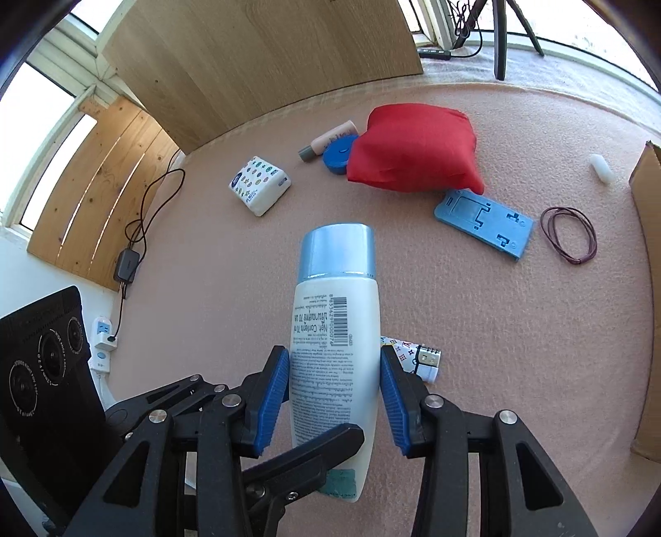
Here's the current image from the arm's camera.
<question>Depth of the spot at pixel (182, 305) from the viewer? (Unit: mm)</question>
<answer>It's roughly 288mm from the lens.</answer>
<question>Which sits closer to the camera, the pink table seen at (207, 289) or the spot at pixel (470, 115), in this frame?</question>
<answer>The nearer one is the spot at pixel (470, 115).</answer>
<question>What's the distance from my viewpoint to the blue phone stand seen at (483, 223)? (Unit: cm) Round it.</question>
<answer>Depth: 16cm.</answer>
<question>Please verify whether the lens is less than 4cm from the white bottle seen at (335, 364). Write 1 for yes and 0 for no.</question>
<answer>0</answer>
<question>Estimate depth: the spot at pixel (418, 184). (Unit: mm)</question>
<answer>About 167mm.</answer>
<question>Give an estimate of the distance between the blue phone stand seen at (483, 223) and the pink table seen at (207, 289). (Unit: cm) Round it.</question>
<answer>It comes to 29cm.</answer>
